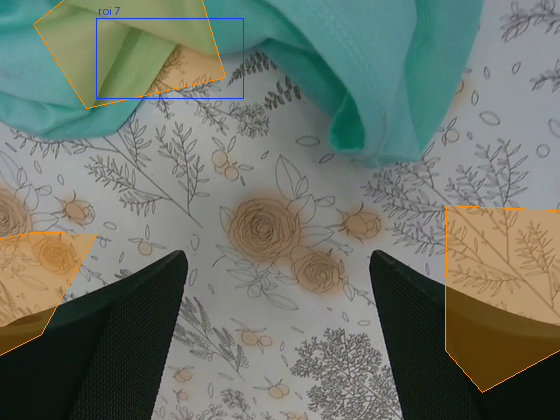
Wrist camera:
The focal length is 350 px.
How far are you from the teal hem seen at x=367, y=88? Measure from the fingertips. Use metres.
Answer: About 0.077 metres.
